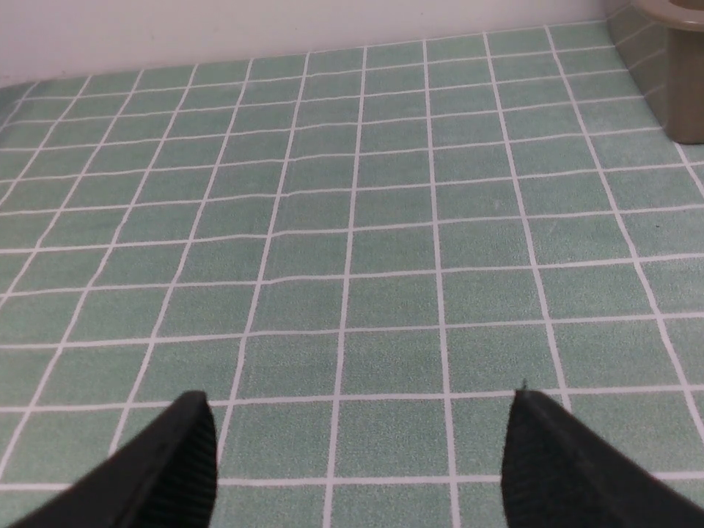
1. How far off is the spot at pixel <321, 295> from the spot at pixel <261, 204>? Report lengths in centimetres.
9.0 cm
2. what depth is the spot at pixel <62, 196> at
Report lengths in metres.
0.420 m
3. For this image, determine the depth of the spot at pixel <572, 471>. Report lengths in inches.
3.5 in
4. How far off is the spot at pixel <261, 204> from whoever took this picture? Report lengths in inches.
15.5 in
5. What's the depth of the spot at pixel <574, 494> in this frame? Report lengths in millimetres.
88 mm
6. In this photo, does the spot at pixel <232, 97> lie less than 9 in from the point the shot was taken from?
no
